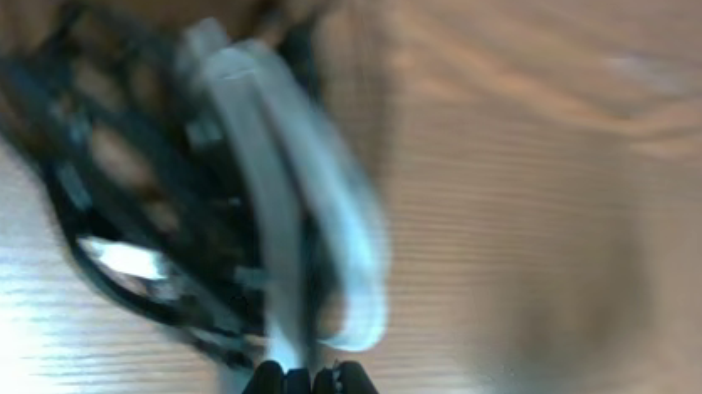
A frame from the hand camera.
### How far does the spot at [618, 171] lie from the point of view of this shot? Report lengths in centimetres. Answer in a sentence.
In camera coordinates, the spot at [618, 171] has a depth of 34.8 cm.

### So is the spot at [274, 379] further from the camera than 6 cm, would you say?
Yes.

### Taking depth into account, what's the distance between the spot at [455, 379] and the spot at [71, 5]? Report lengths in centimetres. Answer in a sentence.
Measured point to point, the spot at [455, 379] and the spot at [71, 5] are 25.2 cm apart.

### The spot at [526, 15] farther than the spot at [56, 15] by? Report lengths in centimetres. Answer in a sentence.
Along the optical axis, the spot at [526, 15] is offset behind the spot at [56, 15] by 11.7 cm.

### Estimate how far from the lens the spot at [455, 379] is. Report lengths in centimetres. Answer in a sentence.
From the lens, the spot at [455, 379] is about 29.8 cm away.

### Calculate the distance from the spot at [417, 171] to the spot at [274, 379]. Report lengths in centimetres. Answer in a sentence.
The real-world distance between the spot at [417, 171] and the spot at [274, 379] is approximately 17.7 cm.

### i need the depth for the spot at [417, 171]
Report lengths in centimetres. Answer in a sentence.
The camera is separated from the spot at [417, 171] by 25.1 cm.

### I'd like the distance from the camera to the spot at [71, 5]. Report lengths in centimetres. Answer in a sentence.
The camera's distance to the spot at [71, 5] comes out to 15.6 cm.

